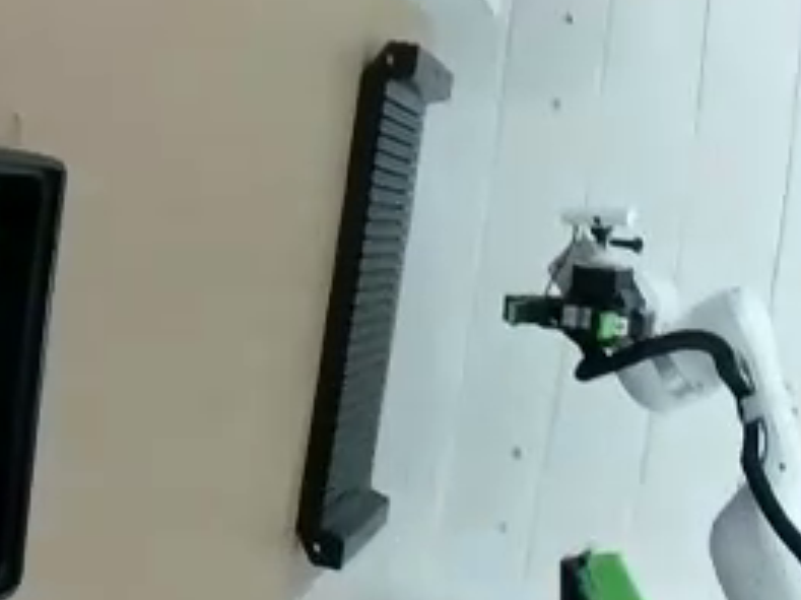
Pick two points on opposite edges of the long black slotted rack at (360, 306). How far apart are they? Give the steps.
Real size: about 47.9 cm
Edge pixels: (333, 569), (410, 45)
Size in the image = sqrt((410 - 333)^2 + (569 - 45)^2) = 530 px
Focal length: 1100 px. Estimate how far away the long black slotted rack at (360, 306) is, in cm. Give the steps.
Depth = focal length * real size / size in the image = 1100 * 47.9 / 530 = 99.4 cm
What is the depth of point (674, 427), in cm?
195.8
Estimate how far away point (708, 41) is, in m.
1.94
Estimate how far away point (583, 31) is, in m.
2.02
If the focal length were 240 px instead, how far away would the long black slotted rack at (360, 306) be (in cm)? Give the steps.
Depth = focal length * real size / size in the image = 240 * 47.9 / 530 = 21.7 cm
